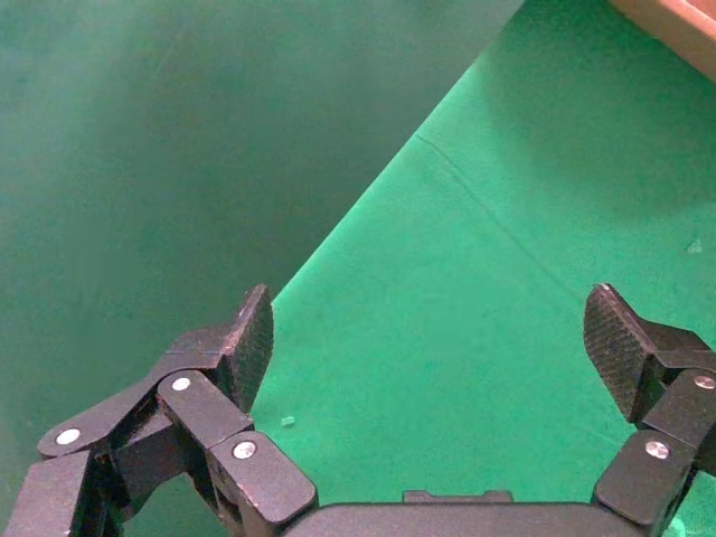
Input: which one closer to camera, point x=401, y=56 or point x=684, y=324?
Output: point x=684, y=324
Input: the depth at point x=103, y=78? Roughly is fine.
Output: 585 millimetres
Input: How far is point x=349, y=50 from me, looking through this camera? Roughly is fine.
Output: 392 millimetres
Input: Of point x=435, y=410 and point x=266, y=134, is the latter farther from the camera? True or false?
Output: true
